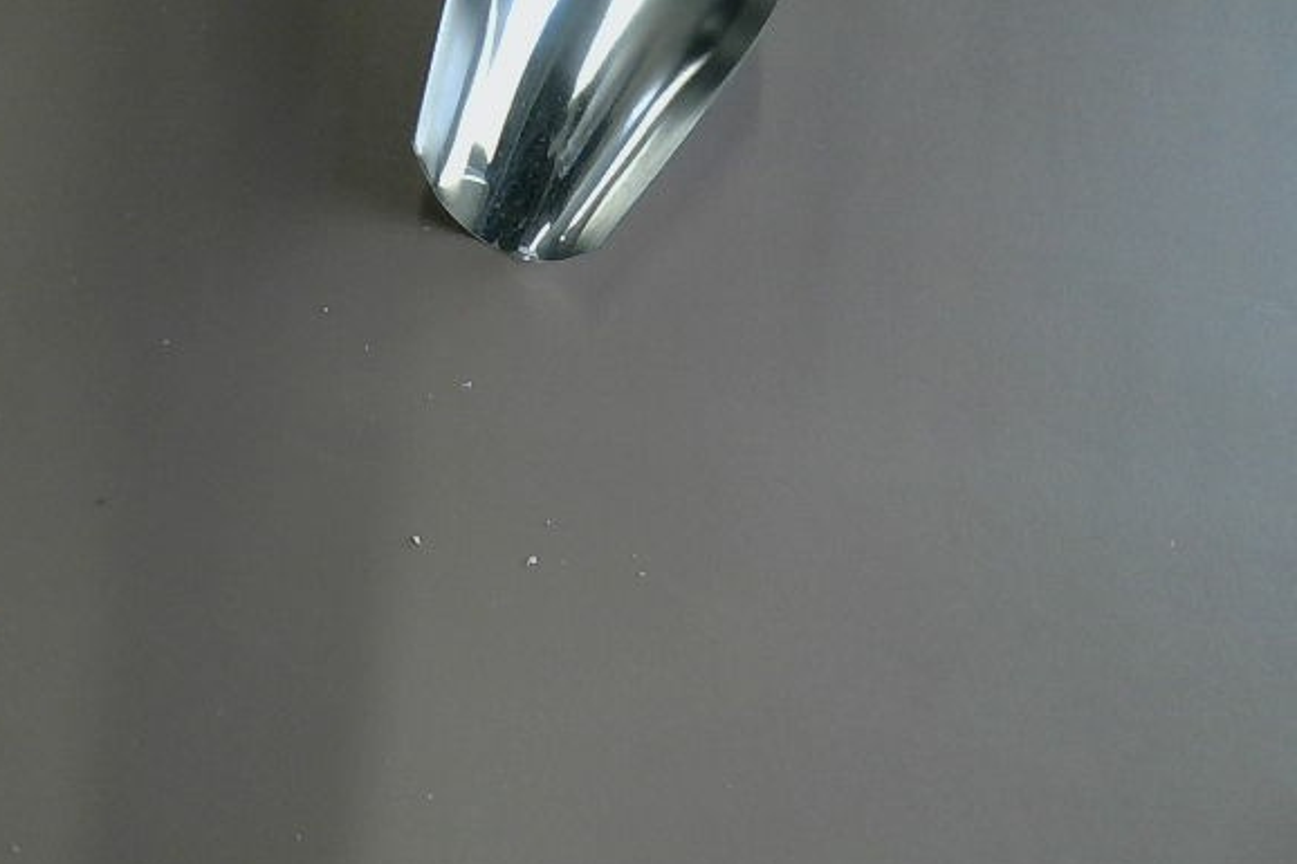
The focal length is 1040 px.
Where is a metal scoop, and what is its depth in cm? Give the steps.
Position in the image: (591, 39)
Endpoints: (438, 42), (707, 104)
Apparent size = √((707 - 438)² + (104 - 42)²) = 276 px
Physical size ≈ 8.7 cm
Distance from the camera = focal length × physical size / apparent size = 1040 × 8.7 / 276 = 32.8 cm
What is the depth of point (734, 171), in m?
0.357
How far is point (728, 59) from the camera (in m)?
0.330
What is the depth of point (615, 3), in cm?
33.2
